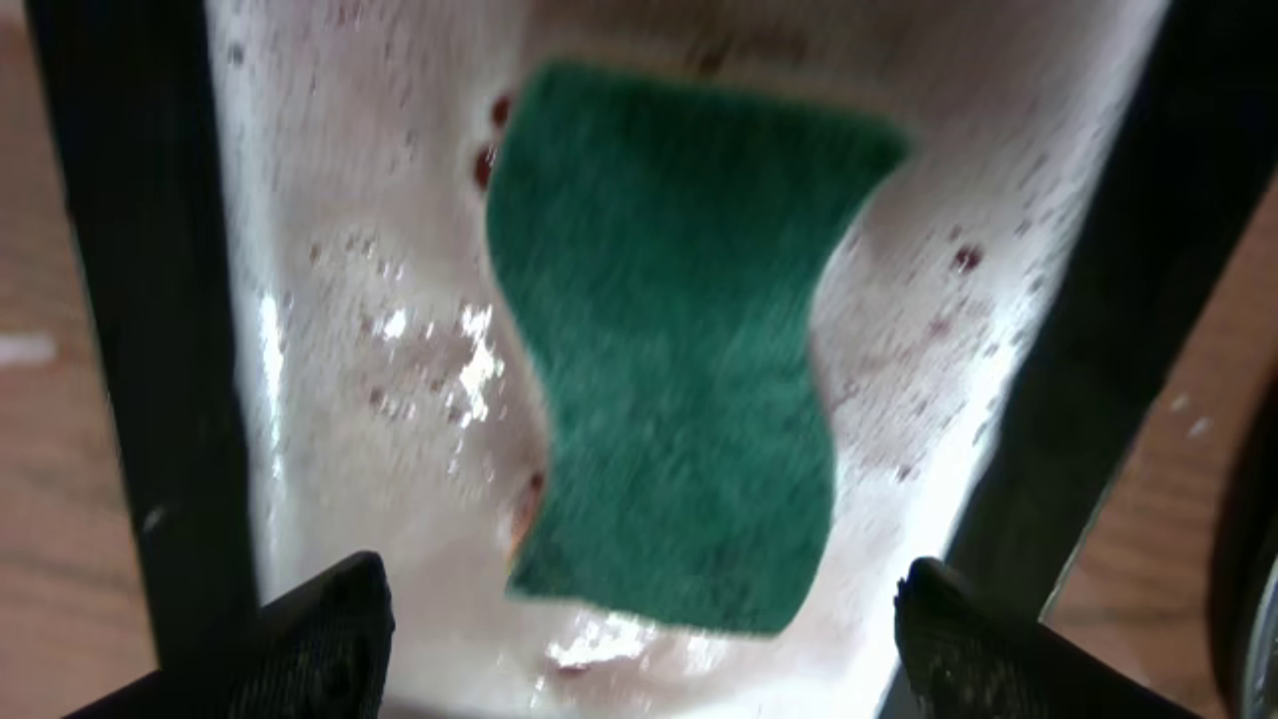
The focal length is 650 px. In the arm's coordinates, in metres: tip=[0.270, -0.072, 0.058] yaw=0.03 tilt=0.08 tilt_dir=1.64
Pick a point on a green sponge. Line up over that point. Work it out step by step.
Green sponge: pixel (681, 188)
Spot straight below the gripper: (641, 449)
Error right in the picture: about 0.007 m
Error up in the picture: about 0.053 m
Picture right, in the arm's axes = (cos(yaw), sin(yaw)) = (cos(0.03), sin(0.03)) = (1.000, 0.030)
Picture up, in the arm's axes = (-sin(yaw), cos(yaw)) = (-0.030, 1.000)
Move = error right * picture right + error up * picture up = 0.007 * (1.000, 0.030) + 0.053 * (-0.030, 1.000) = (0.005, 0.053) m
Target = tip + move = (0.270, -0.072) + (0.005, 0.053) = (0.275, -0.019) m
Distance to move = sqrt(0.005^2 + 0.053^2) = 0.053 m
Already lined up (within 0.02 m)? 0.053 >= 0.02, so no
